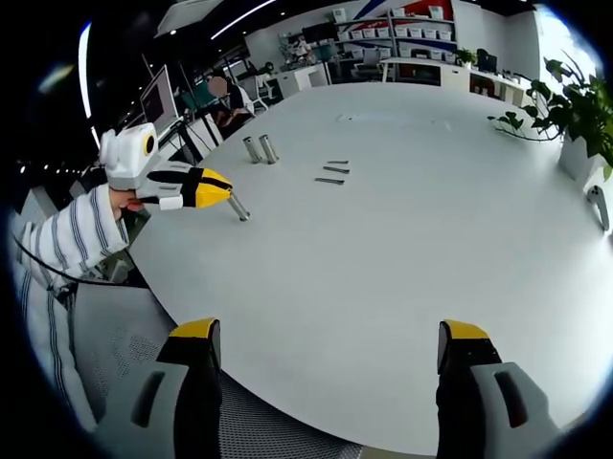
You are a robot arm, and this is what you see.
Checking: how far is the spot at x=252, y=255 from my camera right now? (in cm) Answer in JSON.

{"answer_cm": 26.5}

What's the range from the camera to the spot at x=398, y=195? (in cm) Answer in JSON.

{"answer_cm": 26.9}

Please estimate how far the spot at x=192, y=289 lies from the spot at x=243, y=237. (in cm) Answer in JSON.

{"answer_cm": 11.5}

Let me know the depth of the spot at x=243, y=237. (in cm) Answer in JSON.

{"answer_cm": 29.1}

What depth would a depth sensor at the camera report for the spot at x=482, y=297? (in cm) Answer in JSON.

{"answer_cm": 15.3}

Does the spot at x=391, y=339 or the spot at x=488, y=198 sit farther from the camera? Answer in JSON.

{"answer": "spot at x=488, y=198"}

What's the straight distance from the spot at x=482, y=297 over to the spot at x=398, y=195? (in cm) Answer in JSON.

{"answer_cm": 17.8}

